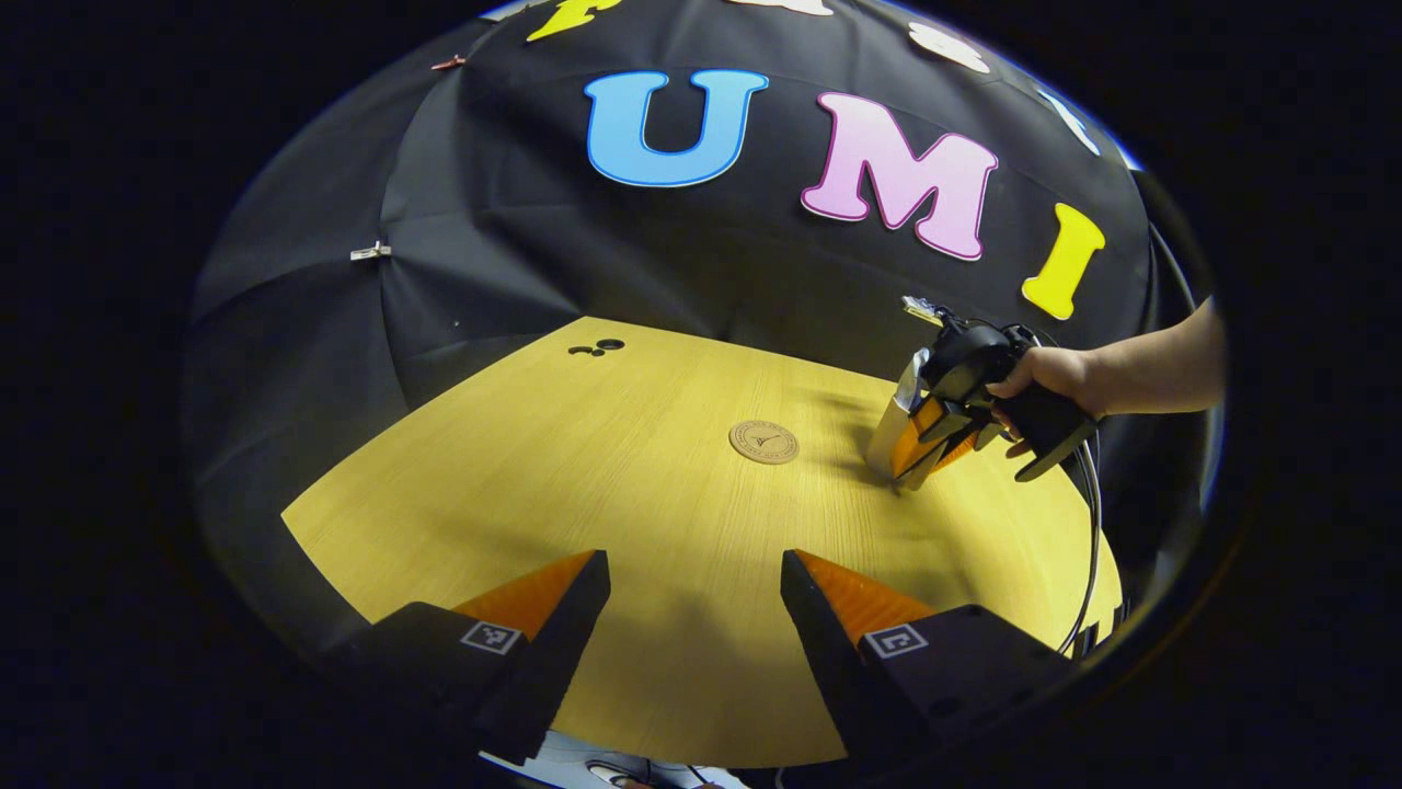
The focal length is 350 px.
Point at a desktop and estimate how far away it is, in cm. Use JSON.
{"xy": [613, 493], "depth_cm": 31.8}
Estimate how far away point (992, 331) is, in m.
0.212
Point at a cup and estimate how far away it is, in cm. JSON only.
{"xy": [887, 433], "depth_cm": 37.2}
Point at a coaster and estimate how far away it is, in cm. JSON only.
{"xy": [763, 442], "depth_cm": 43.4}
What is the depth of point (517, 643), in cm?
6.2
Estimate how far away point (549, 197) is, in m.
0.518
